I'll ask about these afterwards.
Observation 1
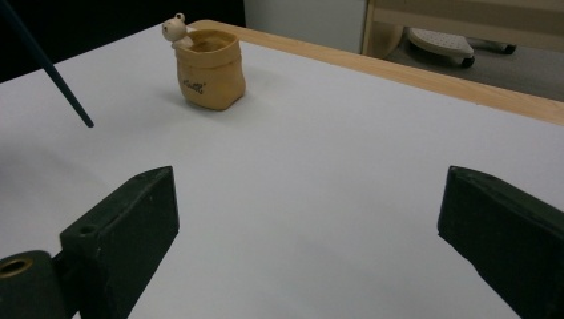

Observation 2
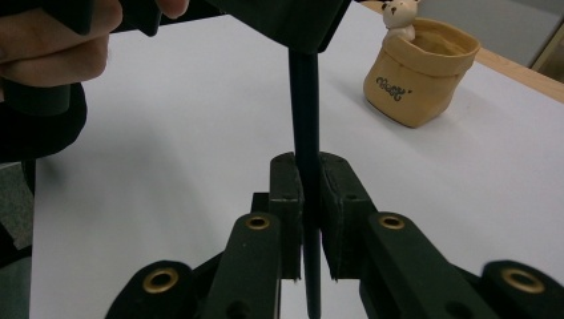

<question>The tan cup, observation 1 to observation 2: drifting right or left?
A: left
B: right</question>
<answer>B</answer>
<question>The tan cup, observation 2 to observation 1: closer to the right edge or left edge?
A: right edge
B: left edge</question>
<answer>B</answer>
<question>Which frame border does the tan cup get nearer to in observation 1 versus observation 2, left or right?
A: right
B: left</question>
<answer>B</answer>
